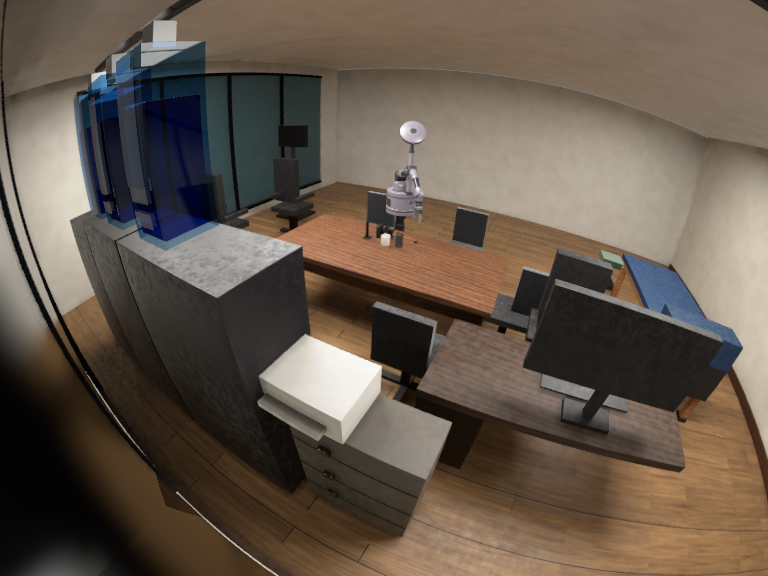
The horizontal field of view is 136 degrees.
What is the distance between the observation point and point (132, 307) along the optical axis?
1.594 m

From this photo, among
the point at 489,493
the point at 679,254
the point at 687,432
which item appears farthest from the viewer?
the point at 679,254

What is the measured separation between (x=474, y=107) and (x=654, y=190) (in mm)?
4275

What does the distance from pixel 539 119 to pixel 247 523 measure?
7483mm

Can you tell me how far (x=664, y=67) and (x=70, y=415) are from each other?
373.1cm

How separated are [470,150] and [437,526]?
680.6cm

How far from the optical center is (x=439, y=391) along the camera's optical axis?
5.340ft

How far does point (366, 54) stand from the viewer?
453.4 cm

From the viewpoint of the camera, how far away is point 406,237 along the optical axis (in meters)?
3.333

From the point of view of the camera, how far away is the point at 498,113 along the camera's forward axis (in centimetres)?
579.6

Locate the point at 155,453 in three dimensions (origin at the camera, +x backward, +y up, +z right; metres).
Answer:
(-1.787, -1.252, -1.728)

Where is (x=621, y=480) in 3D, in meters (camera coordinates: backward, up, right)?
(-1.718, -1.502, 1.853)

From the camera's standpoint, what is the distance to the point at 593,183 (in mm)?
5513

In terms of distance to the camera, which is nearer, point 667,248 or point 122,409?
point 122,409

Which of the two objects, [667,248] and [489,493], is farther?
[667,248]

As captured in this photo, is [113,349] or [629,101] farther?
[629,101]

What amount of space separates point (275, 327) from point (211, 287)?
342 millimetres

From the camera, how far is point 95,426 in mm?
115

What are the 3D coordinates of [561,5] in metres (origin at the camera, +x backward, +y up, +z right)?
(-1.346, 1.910, 1.200)

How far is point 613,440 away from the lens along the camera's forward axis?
4.218 feet

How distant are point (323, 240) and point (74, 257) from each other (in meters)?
3.620

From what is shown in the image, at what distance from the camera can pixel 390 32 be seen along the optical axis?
9.693 feet

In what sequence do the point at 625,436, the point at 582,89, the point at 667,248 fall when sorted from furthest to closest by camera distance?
1. the point at 667,248
2. the point at 582,89
3. the point at 625,436
